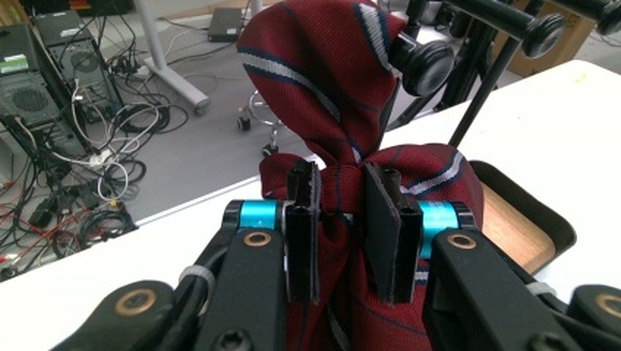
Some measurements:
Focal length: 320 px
[request] Say which is nearer to the lens: the spot at pixel (x=186, y=157) or the spot at pixel (x=298, y=87).
[reply] The spot at pixel (x=298, y=87)
[request] please estimate depth for the spot at pixel (x=577, y=122)
[reply] 41.6 centimetres
[request] The spot at pixel (x=110, y=246) nearer to the lens than the spot at pixel (x=450, y=28)? Yes or no?
[reply] Yes
